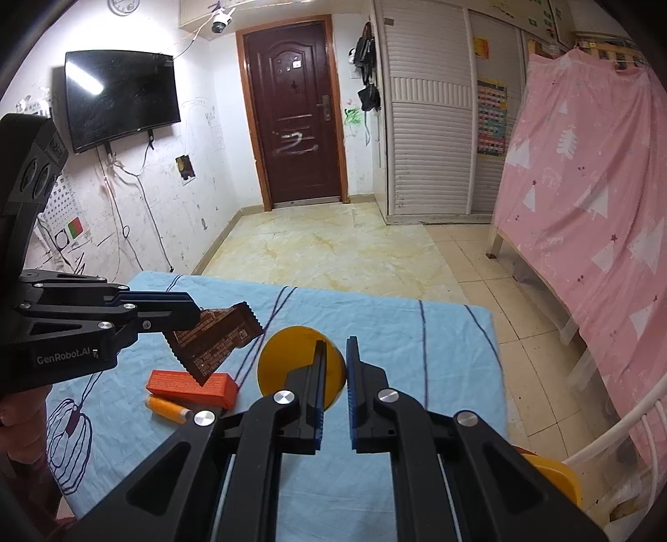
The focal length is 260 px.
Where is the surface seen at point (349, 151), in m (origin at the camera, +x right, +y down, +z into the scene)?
(0.138, -1.285, 2.246)

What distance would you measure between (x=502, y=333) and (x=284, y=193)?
7.664ft

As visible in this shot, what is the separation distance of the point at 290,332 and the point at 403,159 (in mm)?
1976

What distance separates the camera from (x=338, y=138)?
2.157m

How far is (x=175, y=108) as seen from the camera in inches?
45.16

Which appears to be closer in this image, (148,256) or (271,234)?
(148,256)

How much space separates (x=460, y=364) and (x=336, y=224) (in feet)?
6.730

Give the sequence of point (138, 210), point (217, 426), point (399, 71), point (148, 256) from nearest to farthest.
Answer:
point (217, 426) < point (138, 210) < point (148, 256) < point (399, 71)

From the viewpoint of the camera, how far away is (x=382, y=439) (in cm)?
6.7

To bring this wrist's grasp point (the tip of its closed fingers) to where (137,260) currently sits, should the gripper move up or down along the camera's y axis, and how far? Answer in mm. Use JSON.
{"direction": "up", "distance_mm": 166}

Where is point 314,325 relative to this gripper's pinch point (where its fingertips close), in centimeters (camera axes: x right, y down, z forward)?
(-2.3, 0.7, 13.9)

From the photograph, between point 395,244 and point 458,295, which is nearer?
point 458,295

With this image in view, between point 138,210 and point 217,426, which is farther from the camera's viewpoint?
point 138,210

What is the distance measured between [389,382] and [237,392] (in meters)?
0.137

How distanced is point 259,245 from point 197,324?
6.469 feet

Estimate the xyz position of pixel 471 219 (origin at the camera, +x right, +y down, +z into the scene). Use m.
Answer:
(1.221, -0.582, 2.016)

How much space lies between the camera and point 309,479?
0.477 feet

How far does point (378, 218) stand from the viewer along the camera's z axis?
2.214 m

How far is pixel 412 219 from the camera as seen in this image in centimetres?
205.0

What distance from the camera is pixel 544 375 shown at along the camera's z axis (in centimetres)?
84.8

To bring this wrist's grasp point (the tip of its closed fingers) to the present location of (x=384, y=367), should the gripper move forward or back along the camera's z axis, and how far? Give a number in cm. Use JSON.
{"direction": "forward", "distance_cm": 9.1}

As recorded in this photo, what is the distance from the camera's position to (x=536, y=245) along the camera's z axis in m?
1.077

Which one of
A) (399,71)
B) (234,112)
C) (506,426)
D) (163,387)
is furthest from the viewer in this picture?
(234,112)

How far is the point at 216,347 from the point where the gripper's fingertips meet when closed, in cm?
8.0

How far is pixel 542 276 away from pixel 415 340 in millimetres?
1304

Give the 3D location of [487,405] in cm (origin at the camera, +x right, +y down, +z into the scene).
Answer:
(12.9, 10.3, 17.2)

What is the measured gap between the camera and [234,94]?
1.809m
